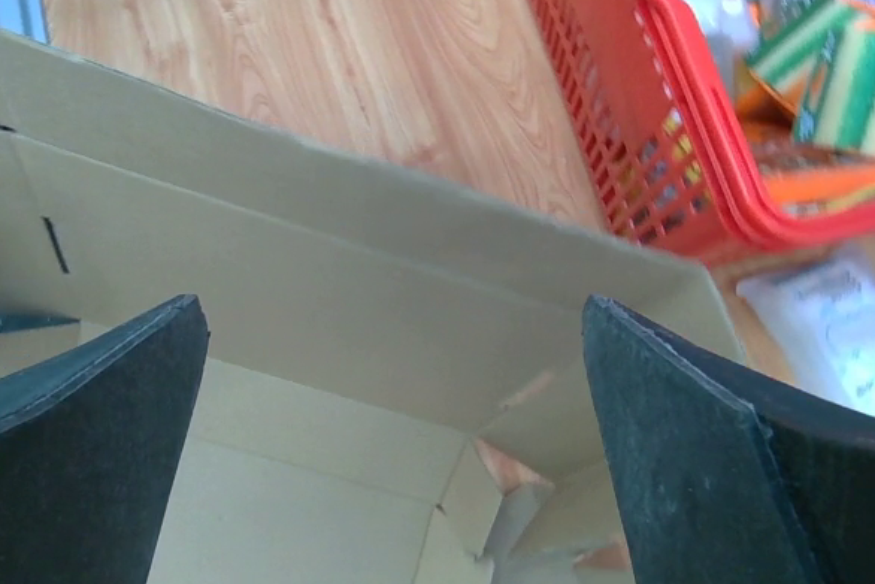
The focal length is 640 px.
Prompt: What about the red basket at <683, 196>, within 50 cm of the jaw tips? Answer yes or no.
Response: yes

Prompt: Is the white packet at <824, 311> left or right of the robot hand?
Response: right

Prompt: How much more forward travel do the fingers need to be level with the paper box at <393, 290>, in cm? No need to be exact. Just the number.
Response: 9

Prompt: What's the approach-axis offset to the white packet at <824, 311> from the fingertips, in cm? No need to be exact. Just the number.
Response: 16

